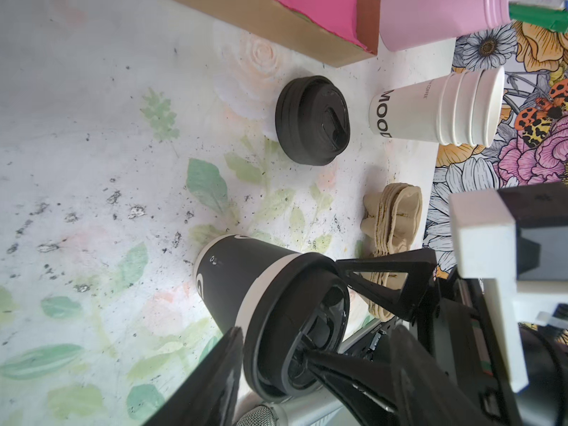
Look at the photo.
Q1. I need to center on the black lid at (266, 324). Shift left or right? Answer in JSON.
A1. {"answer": "left"}

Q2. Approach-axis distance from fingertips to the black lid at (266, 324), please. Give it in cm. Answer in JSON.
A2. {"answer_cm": 2.9}

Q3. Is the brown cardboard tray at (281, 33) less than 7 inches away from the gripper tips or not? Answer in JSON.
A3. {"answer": false}

